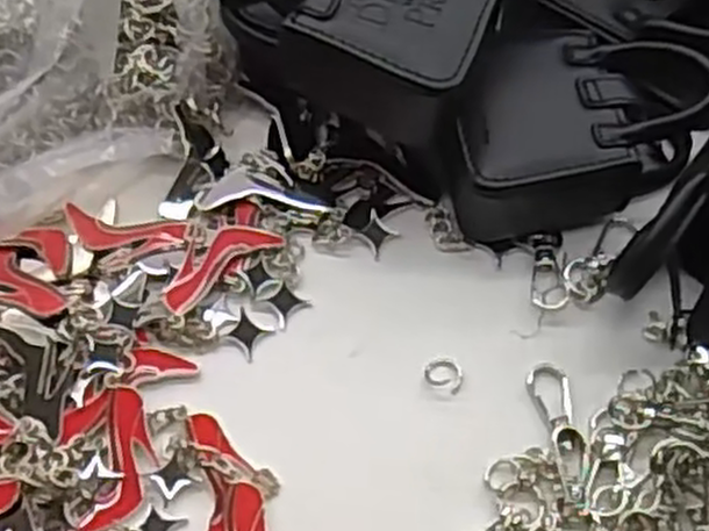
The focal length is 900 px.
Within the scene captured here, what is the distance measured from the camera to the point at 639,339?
312 mm

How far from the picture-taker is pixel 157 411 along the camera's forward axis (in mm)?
291

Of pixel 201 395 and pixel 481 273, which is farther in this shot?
pixel 481 273

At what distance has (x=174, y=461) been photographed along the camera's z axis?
0.932ft

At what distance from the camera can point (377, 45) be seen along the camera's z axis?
11.28 inches

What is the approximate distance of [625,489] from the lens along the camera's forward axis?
0.28 metres

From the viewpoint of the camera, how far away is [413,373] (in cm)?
30.6

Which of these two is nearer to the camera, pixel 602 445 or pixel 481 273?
pixel 602 445

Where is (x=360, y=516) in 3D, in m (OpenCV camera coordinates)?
(0.002, 0.077, 0.281)

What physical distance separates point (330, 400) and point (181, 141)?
0.11 m

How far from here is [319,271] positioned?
32.2 cm

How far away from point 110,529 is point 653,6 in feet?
0.90

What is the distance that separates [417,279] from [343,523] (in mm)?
91

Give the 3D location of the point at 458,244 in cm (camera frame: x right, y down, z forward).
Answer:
(3.8, -0.8, 33.1)

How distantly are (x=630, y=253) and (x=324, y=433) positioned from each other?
4.56 inches

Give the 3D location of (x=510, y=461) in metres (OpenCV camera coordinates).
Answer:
(0.050, 0.063, 0.289)

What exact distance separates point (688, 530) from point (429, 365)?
3.76 inches

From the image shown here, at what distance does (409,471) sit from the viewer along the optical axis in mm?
288

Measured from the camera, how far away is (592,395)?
0.990ft

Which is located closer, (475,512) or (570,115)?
(475,512)

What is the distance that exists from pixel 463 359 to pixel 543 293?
39mm
